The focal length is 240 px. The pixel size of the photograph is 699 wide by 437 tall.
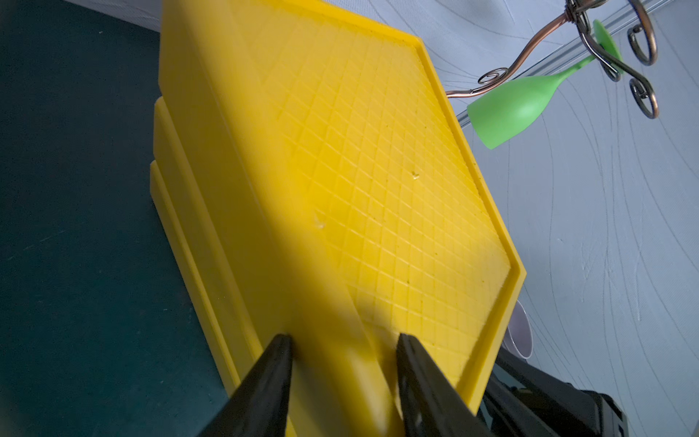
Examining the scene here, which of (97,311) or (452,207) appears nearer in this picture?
(452,207)

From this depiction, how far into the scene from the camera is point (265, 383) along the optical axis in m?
0.069

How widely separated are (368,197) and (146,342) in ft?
0.754

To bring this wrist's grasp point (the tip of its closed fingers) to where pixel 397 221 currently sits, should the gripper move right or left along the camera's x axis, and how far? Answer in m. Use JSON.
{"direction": "right", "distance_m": 0.026}

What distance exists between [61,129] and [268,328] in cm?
27.2

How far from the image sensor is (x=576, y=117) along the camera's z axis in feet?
1.842

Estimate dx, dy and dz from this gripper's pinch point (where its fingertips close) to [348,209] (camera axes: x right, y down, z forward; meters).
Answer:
(0.001, -0.051, 0.012)

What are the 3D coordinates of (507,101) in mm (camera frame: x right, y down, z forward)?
(235, -151, 356)

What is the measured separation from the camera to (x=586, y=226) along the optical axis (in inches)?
22.27

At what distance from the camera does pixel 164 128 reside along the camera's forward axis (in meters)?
0.124

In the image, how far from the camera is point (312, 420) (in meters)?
0.088

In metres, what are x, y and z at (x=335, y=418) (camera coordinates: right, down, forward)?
(-0.003, 0.061, 0.077)

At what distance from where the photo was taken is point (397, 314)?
0.346ft

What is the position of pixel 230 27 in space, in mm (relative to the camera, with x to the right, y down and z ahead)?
(-41, -61, 86)

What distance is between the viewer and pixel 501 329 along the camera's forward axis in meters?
0.147

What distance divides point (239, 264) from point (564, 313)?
805 mm

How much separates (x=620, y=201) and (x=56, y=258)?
882 mm

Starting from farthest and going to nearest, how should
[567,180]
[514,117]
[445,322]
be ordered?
[567,180] → [514,117] → [445,322]

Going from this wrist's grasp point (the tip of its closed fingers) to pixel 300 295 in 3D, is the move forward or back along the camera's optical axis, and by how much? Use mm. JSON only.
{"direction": "back", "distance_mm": 21}

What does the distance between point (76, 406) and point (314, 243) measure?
0.792 feet

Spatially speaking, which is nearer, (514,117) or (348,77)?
(348,77)

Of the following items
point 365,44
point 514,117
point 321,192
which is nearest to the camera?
point 321,192

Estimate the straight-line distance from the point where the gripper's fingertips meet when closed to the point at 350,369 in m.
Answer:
0.024

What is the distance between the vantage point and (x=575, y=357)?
59.9 cm

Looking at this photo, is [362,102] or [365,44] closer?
[362,102]

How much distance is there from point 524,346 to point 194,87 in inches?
26.63

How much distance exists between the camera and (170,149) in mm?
126
